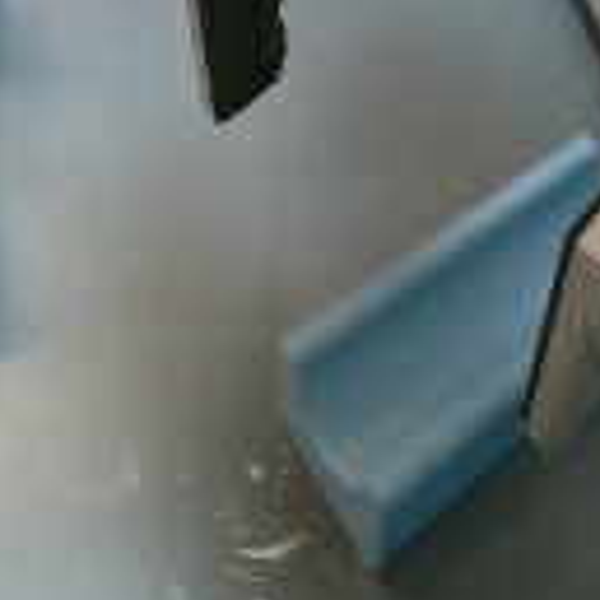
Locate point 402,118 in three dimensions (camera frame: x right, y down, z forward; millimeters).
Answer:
(33, -43, 232)

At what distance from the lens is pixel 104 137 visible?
0.226 metres

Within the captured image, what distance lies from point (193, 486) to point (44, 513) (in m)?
0.033

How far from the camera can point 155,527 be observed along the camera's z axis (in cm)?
16.3

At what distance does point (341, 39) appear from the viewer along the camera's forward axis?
0.827 ft

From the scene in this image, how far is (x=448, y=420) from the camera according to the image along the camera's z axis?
0.150 meters

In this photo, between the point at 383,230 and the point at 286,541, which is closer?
the point at 286,541

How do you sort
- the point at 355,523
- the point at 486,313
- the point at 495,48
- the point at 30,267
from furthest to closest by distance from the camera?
1. the point at 495,48
2. the point at 30,267
3. the point at 486,313
4. the point at 355,523

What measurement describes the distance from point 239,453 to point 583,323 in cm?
8.6

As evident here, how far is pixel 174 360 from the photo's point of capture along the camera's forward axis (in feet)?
0.608

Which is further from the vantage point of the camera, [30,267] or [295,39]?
[295,39]

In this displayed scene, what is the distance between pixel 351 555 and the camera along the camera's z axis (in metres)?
0.160

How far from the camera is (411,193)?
216 millimetres

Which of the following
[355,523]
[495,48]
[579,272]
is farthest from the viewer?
[495,48]

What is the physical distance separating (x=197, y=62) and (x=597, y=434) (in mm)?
117

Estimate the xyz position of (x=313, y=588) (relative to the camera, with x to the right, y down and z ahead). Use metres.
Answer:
(0.003, 0.047, 0.156)

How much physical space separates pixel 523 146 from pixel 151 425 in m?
0.132

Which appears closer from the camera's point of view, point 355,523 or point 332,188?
point 355,523

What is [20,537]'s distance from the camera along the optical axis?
16.2 centimetres

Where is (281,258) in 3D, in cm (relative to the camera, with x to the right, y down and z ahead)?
(-0.5, -0.8, 20.3)

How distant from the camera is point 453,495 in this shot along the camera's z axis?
159 millimetres

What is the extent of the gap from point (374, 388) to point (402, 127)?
8.6 cm

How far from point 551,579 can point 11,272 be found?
0.149 metres
